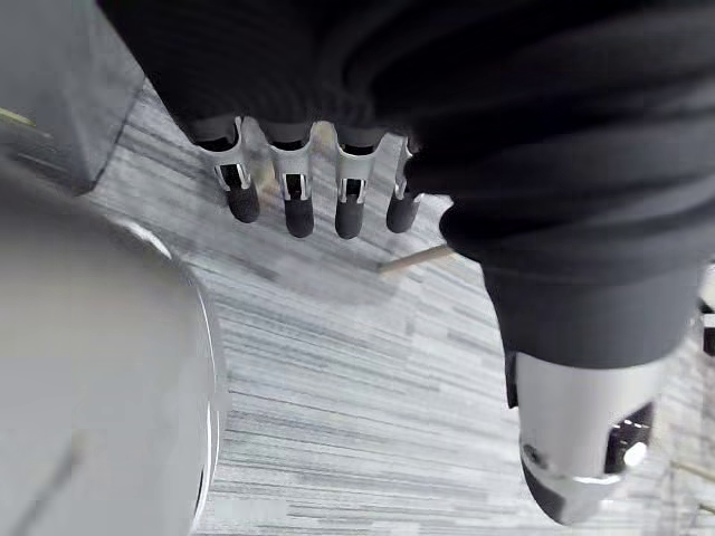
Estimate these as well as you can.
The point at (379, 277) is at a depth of 29.6 in.
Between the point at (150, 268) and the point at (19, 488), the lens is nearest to the point at (19, 488).
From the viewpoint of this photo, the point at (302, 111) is 3.7 in away.
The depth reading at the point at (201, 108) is 3.9 in.
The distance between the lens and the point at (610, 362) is 2.7 in.
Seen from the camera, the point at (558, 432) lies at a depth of 3.4 in.
